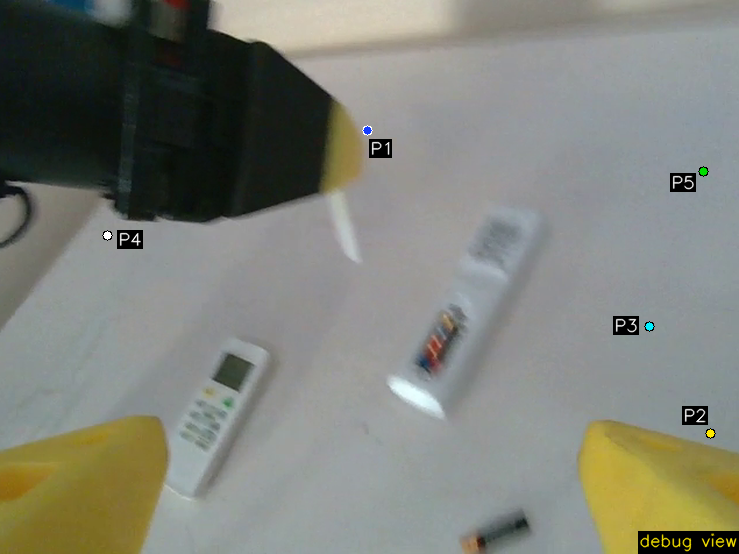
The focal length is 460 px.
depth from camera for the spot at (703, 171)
13.9 inches.
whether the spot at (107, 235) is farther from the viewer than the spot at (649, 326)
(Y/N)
Y.
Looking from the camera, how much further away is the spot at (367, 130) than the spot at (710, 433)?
10.7 inches.
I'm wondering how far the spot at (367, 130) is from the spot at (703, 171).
13.1 inches.
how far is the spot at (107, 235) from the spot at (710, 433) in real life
27.0 inches.
